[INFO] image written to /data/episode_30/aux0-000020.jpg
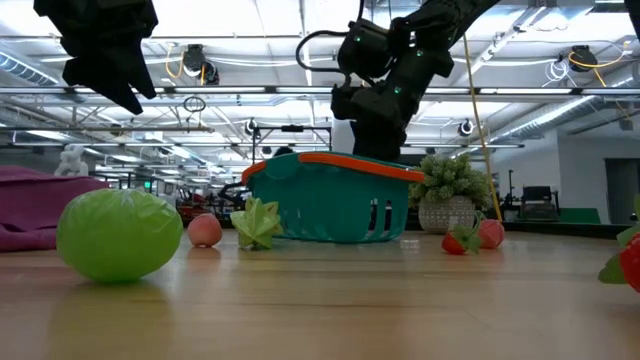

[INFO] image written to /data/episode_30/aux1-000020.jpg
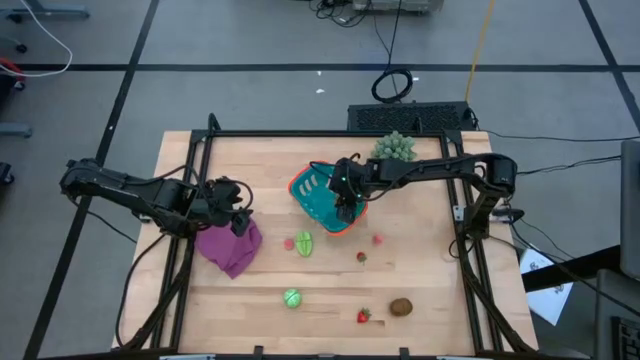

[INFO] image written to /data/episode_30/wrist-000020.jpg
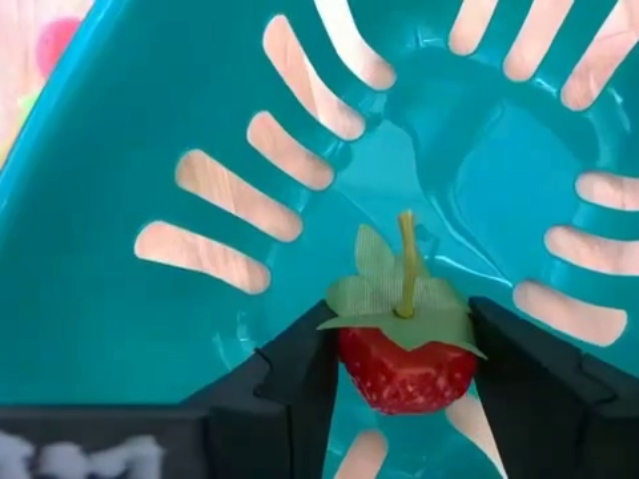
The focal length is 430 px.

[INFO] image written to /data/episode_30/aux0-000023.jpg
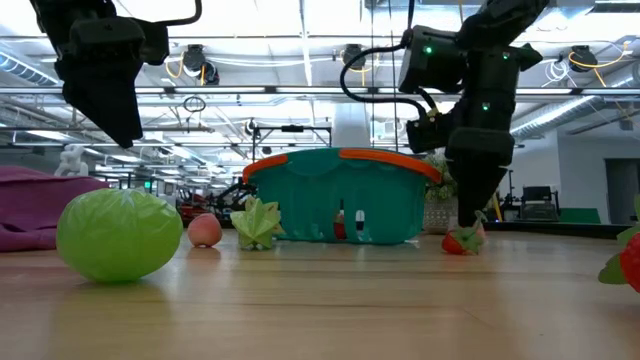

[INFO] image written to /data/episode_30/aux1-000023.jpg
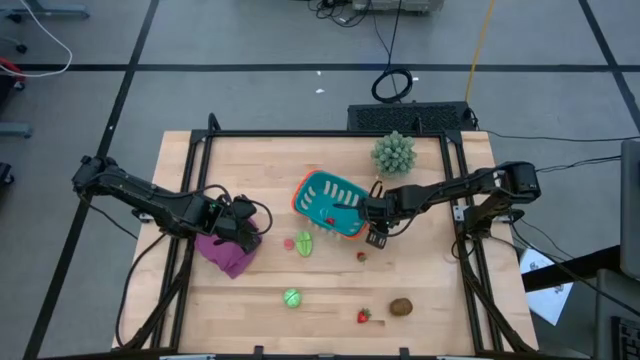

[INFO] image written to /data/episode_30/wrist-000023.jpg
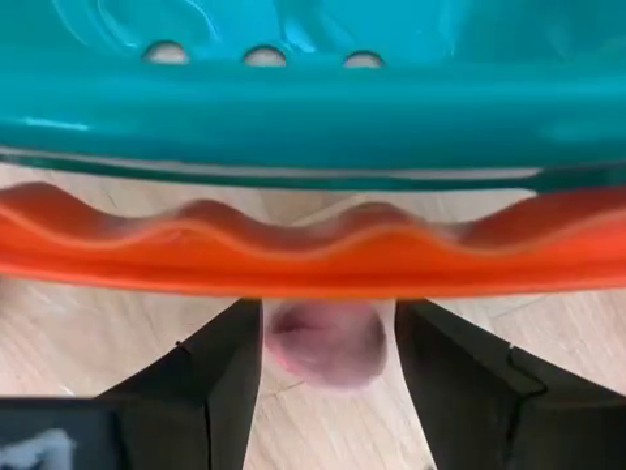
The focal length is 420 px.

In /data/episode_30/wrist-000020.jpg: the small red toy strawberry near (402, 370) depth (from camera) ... 83 mm
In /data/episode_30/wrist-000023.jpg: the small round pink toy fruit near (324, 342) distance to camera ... 123 mm
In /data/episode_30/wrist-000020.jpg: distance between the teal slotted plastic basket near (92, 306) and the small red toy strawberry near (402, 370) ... 94 mm
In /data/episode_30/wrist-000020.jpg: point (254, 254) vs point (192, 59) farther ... point (254, 254)
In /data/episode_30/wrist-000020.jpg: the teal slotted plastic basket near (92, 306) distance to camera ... 130 mm
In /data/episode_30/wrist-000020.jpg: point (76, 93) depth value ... 106 mm
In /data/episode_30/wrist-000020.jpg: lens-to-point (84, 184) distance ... 118 mm
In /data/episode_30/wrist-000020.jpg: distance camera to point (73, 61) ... 103 mm
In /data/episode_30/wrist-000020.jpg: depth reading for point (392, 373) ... 83 mm
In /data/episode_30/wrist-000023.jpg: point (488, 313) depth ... 131 mm
